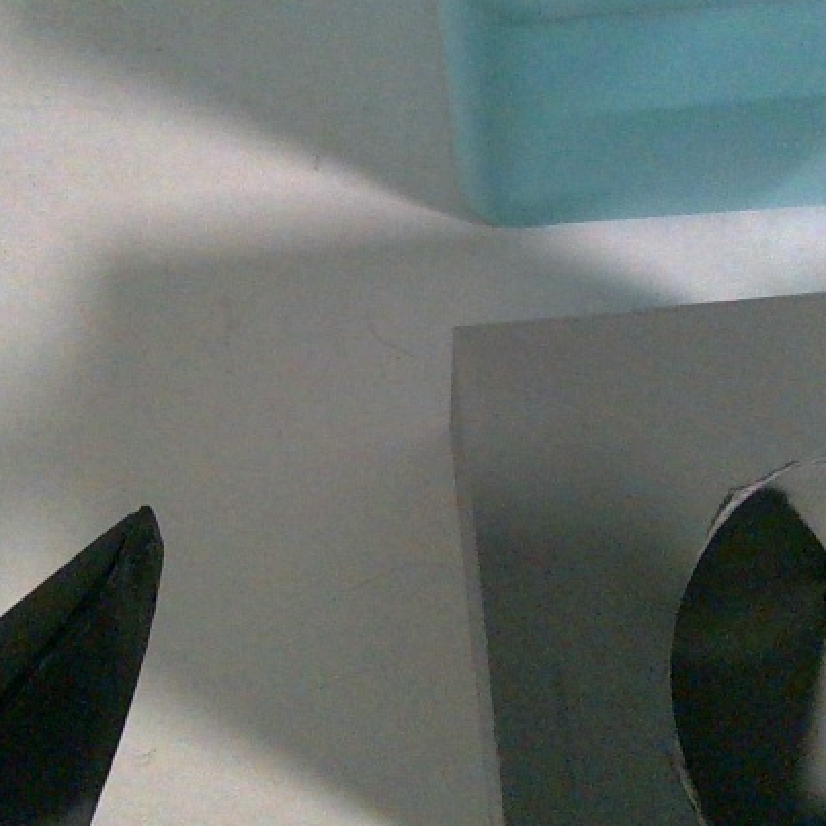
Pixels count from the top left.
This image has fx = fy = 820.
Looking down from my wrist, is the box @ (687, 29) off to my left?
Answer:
no
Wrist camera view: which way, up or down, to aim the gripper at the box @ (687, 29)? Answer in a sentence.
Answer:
Move up in the image.
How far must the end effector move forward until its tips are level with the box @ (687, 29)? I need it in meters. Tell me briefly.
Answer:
About 0.031 meters, forward only.
